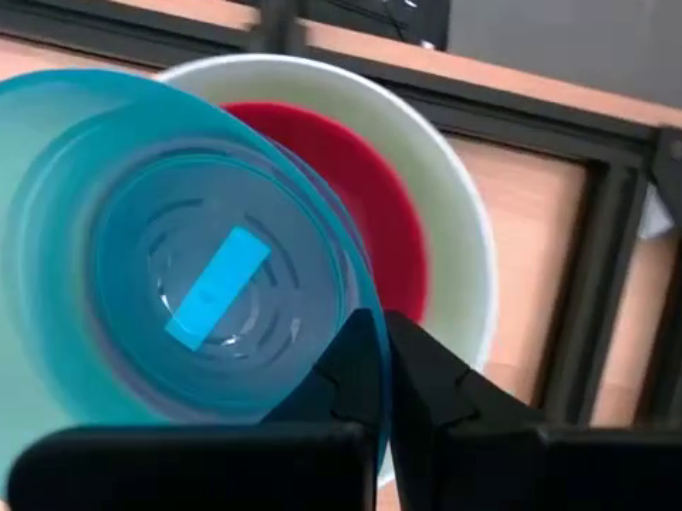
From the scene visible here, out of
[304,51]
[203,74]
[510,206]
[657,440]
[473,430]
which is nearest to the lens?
[657,440]

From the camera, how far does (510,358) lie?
22.3 centimetres

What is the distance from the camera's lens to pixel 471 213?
178mm

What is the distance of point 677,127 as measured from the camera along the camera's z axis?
0.637 feet

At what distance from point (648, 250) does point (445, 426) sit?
21.0cm

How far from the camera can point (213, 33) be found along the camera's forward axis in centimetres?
19.0

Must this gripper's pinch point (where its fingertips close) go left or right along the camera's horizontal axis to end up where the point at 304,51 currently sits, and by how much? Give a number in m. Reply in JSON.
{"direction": "left", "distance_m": 0.024}

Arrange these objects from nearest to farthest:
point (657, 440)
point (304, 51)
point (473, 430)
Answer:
point (657, 440) → point (473, 430) → point (304, 51)

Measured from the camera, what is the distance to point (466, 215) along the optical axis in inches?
7.01

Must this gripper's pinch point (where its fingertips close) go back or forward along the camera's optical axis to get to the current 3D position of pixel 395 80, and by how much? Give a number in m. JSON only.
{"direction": "forward", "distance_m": 0.081}

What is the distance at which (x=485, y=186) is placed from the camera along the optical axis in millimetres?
216

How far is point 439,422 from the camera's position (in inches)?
2.42

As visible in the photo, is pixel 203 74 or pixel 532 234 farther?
pixel 532 234

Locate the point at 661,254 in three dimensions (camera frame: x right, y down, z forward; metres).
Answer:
(0.154, 0.000, 0.221)

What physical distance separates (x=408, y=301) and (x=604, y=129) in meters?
0.114

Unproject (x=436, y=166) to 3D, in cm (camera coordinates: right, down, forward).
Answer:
(3.7, -3.4, 17.7)

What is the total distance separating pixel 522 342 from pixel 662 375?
66mm

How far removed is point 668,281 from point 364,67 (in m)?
0.178

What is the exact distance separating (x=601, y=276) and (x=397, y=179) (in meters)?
0.107

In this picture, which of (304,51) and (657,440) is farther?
(304,51)

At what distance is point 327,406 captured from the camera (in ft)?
0.205

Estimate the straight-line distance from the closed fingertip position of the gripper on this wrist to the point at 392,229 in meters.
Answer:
0.079

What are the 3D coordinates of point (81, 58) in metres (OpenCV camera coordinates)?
(-0.112, -0.085, 0.197)

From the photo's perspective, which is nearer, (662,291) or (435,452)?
(435,452)

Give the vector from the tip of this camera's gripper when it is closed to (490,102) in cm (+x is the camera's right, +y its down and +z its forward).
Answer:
(5.4, -8.3, 8.5)

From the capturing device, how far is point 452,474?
59 millimetres

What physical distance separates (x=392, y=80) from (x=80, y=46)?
0.430 feet
